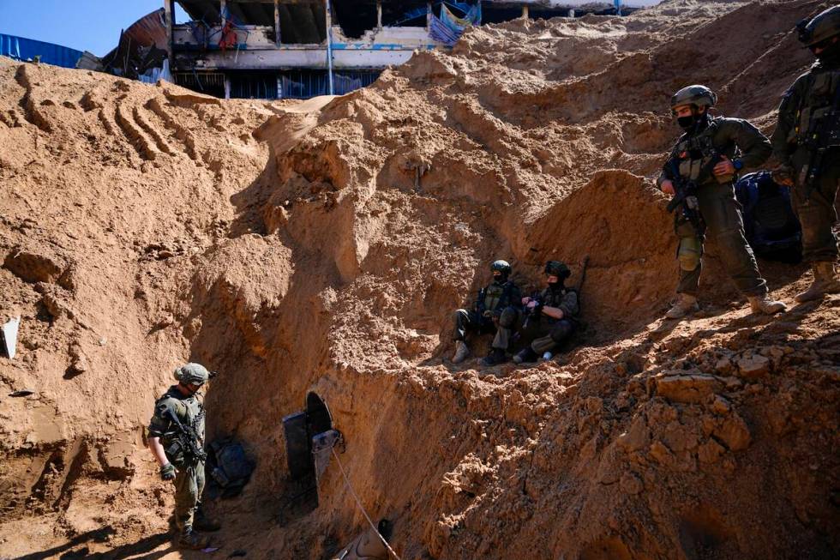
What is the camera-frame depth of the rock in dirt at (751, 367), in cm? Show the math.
Opposite edges: (737, 364), (770, 364)
Actual span across the view ≈ 19.9 cm
Apparent span = 770 - 737 = 33 px
Focal length ≈ 520 px
Distance = focal length × actual span / apparent span = 520 × 19.9 / 33 = 313.6 cm
